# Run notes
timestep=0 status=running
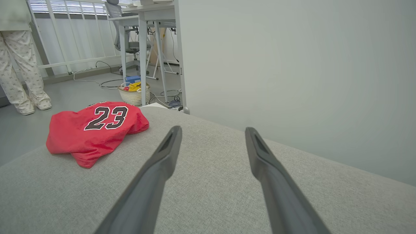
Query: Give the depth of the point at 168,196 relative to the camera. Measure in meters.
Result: Roughly 0.259 metres.
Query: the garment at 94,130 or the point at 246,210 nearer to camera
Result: The point at 246,210, by the look of it.
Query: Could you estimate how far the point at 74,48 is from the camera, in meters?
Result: Maybe 2.357 metres.
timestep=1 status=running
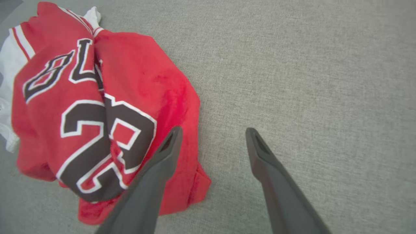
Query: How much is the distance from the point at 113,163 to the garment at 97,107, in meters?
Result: ~0.041 metres
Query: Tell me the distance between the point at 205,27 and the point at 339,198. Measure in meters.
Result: Close to 0.216 metres.
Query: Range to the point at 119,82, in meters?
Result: It's about 0.126 metres away.
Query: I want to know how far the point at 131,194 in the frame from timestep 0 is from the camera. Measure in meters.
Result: Around 0.061 metres.
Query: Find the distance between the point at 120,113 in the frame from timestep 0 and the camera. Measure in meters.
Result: The depth is 0.436 metres.
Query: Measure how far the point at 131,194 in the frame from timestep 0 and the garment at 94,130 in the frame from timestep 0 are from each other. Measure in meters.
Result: I'd say 0.415 metres.
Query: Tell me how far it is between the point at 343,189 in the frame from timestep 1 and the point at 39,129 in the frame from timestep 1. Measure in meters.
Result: 0.223 metres
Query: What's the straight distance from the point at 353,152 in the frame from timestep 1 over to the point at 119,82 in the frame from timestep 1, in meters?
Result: They're about 0.198 metres apart.
